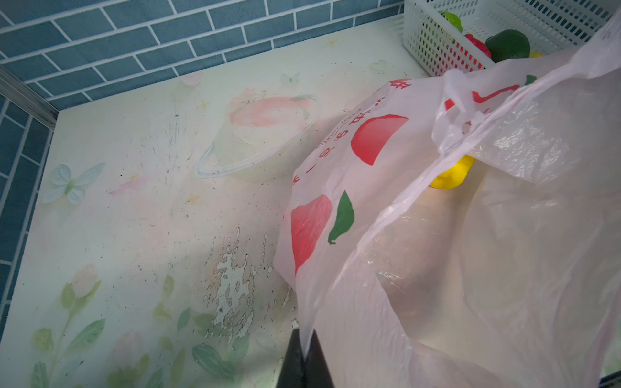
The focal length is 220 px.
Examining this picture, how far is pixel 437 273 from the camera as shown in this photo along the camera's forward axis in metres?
0.294

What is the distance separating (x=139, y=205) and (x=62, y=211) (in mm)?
141

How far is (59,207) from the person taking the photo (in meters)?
0.384

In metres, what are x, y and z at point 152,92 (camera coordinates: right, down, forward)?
(-0.342, -0.244, 0.491)

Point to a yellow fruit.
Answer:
(450, 176)

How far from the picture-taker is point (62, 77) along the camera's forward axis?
0.456 m

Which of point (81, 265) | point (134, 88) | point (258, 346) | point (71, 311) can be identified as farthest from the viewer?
point (134, 88)

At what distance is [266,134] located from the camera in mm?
416

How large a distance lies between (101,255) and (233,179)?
23.0cm

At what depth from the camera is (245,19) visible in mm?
485

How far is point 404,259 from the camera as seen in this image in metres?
0.304

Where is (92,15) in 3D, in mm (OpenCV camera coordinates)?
(-390, -336, 403)

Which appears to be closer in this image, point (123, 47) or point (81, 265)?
point (81, 265)

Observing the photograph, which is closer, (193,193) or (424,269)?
(424,269)

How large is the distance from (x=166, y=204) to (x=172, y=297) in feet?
0.483

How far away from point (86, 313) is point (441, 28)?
0.691m

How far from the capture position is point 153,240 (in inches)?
13.70

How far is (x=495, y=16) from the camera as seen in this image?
45.3 centimetres
